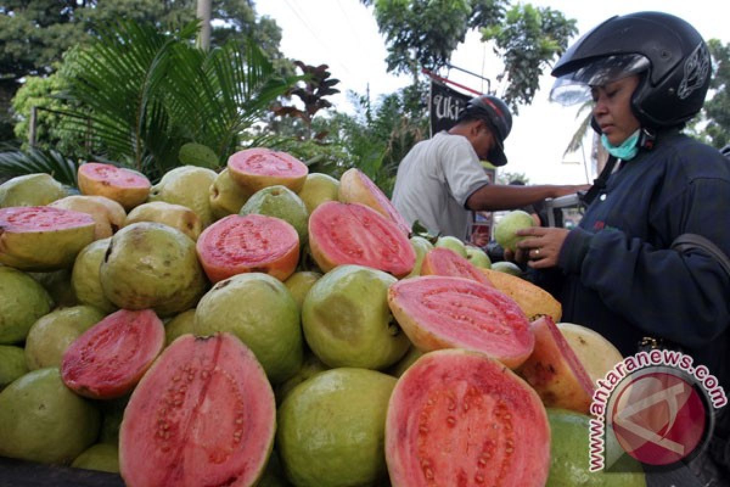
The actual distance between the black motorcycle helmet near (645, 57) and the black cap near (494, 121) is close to 90 cm.
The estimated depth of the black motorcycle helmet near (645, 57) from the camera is 119 cm.
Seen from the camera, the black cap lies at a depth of 208 cm.
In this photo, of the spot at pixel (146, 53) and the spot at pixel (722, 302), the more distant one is the spot at pixel (146, 53).
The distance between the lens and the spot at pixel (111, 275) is 84 cm.
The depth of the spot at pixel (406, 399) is 72 cm.
